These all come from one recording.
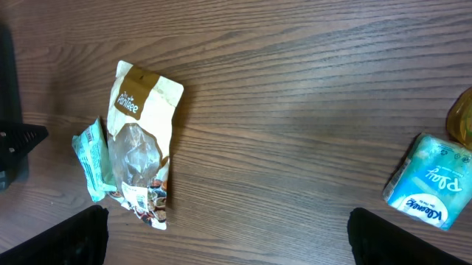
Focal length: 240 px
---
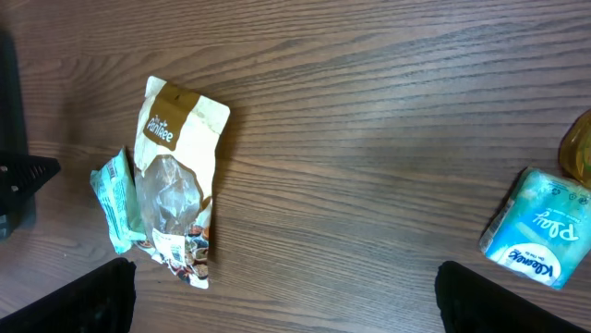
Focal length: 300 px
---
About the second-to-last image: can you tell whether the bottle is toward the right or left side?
right
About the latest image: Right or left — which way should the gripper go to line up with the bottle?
right
